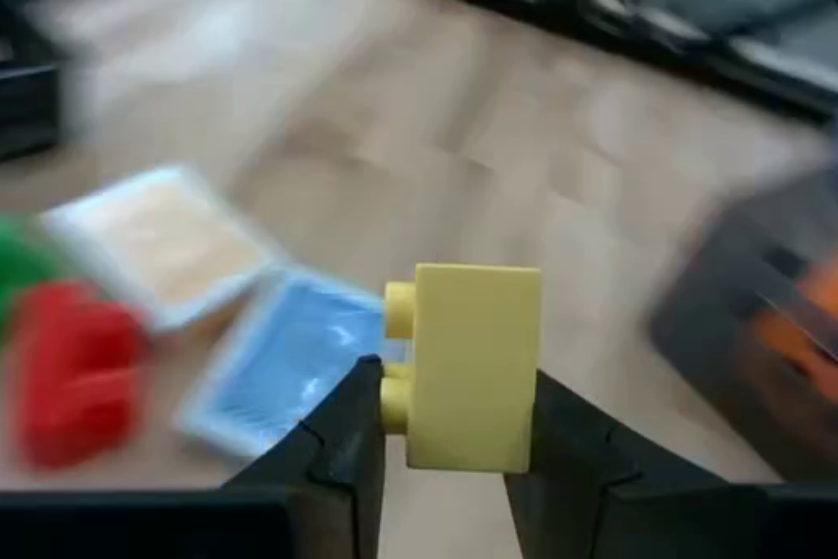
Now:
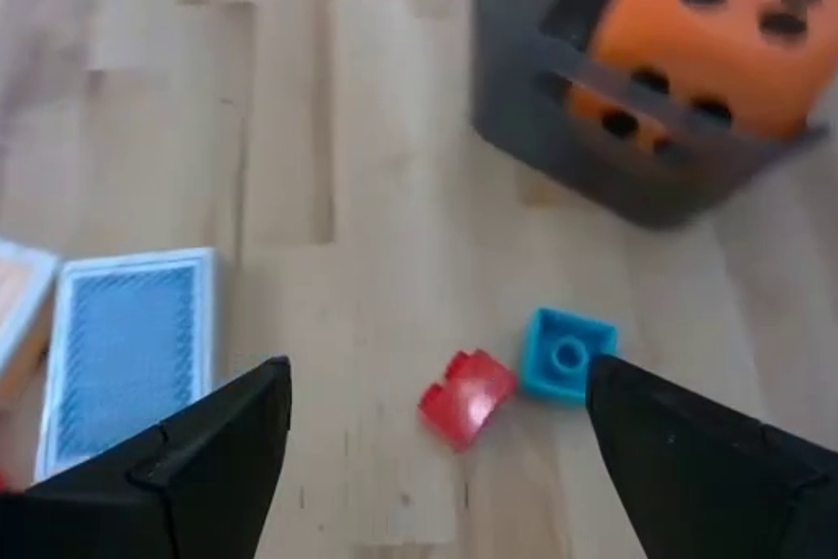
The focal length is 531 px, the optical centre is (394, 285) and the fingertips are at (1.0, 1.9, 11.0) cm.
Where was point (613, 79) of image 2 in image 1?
[830, 324]
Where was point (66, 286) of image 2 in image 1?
[282, 285]
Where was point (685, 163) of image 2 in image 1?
out of view
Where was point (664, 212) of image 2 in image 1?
[804, 472]
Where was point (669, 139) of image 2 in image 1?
out of view
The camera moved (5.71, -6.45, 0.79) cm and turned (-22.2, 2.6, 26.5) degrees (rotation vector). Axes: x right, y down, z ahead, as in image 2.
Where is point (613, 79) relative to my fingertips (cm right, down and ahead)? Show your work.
In image 1: (830, 324)
Lens distortion: small
With the camera's turn undone = (830, 324) rotated by (22.2, -2.6, -26.5) degrees = (763, -96)
Parallax in y = -96 - 79 = -175 px
Pixels from centre = -96 - 285 = -381 px
Depth = (focal length × move down - pixels from centre × move ahead) / parallax = (531 × (-6.45) - (-381) × 0.79) / (-175) = (-3424.95 - (-300.99)) / (-175) = -3123.96 / (-175) = 17.9 cm
Right of the camera = (x - centre x) × depth / focal length = (613 - 394) × 17.9 / 531 = 7.4 cm
Down from the camera = (y - centre y) × depth / focal length = (79 - 285) × 17.9 / 531 = -6.9 cm
From the fingertips = (right, down, depth) - fingertips = (7.4, -6.9, 17.9) - (1.0, 1.9, 11.0) = (6.4, -8.8, 6.9) cm
Between the fingers? no
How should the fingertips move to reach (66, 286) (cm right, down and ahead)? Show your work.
In image 1: (282, 285)
Lens distortion: small
With the camera's turn undone = (282, 285) rotated by (22.2, -2.6, -26.5) degrees = (213, 137)
Parallax in y = 137 - 286 = -149 px
Pixels from centre = 137 - 285 = -148 px
Depth = (focal length × move down - pixels from centre × move ahead) / parallax = (531 × (-6.45) - (-148) × 0.79) / (-149) = (-3424.95 - (-116.92)) / (-149) = -3308.03 / (-149) = 22.2 cm
Right of the camera ≈ -13.9 cm
Down from the camera ≈ 0.0 cm
From the fingertips = (right, down, depth) - fingertips = (-13.9, 0.0, 22.2) - (1.0, 1.9, 11.0) = (-14.9, -1.9, 11.2) cm
Between the fingers? no
